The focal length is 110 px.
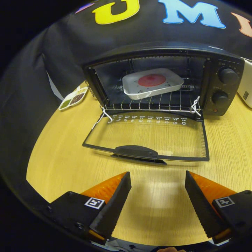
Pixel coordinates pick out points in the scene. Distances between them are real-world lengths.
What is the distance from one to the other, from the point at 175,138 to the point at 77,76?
872 millimetres

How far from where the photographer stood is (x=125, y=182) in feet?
0.411

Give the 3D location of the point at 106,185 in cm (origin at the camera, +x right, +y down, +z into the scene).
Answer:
(-2.8, 7.6, 11.2)

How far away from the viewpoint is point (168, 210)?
0.120 m

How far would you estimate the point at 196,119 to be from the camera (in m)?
0.199

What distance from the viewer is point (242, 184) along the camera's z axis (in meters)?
0.086

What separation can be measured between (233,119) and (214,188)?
255mm

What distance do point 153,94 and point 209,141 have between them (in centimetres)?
17.8

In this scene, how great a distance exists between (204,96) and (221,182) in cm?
19.7

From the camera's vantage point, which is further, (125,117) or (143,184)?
(125,117)

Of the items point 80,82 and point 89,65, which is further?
point 80,82

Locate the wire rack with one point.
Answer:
[149,103]

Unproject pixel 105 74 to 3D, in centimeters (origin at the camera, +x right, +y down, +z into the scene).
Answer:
(-6.2, -14.5, 25.2)

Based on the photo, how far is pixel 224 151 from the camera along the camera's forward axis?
0.157m

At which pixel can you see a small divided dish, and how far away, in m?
(73, 98), 0.466 m

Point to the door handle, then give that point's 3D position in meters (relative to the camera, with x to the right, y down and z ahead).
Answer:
(137, 152), at (0.017, 0.049, 0.178)

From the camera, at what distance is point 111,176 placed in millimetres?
196

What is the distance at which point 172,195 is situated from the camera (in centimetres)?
13.8

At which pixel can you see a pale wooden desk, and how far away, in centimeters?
(247, 150), 12.9 centimeters

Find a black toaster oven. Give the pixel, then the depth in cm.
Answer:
(163,80), 26.0 cm

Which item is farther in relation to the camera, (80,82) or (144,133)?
(80,82)

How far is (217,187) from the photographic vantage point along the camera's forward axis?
6.8 centimetres
